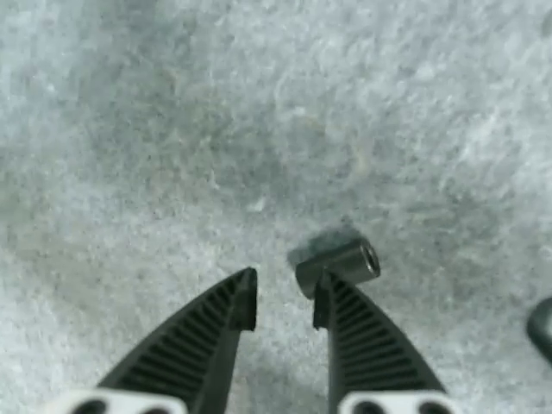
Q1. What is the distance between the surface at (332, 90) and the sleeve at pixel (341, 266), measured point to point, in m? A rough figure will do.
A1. 0.07 metres or so.

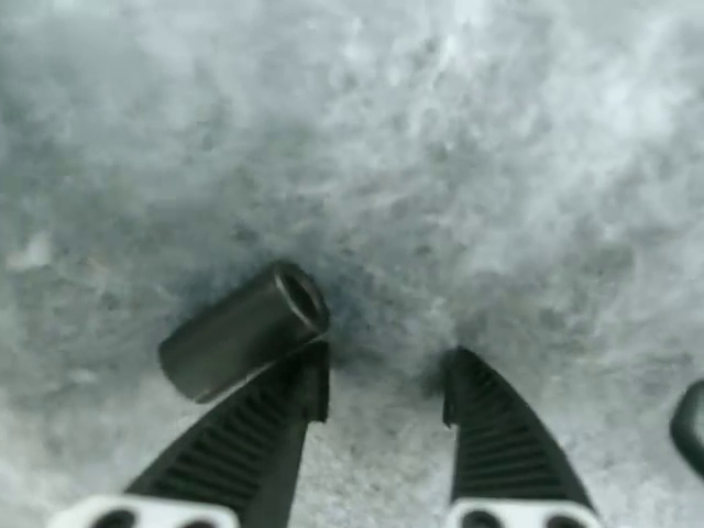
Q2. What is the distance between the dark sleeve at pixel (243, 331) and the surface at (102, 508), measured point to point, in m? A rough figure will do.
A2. 0.04 metres or so.

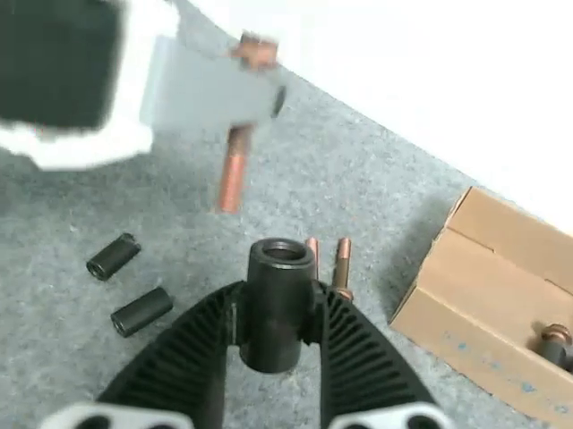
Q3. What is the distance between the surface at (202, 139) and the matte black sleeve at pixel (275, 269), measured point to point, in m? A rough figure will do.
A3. 0.34 metres or so.

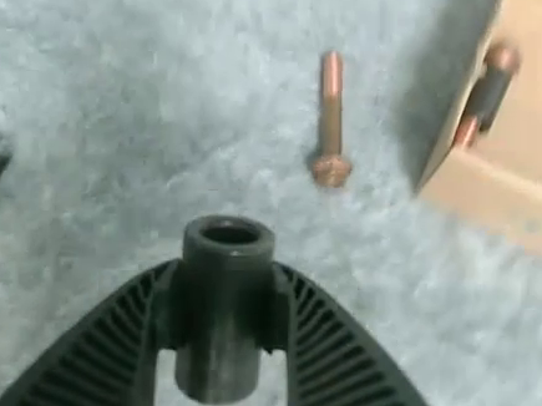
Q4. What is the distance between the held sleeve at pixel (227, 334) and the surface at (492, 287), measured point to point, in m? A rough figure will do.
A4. 0.18 metres or so.

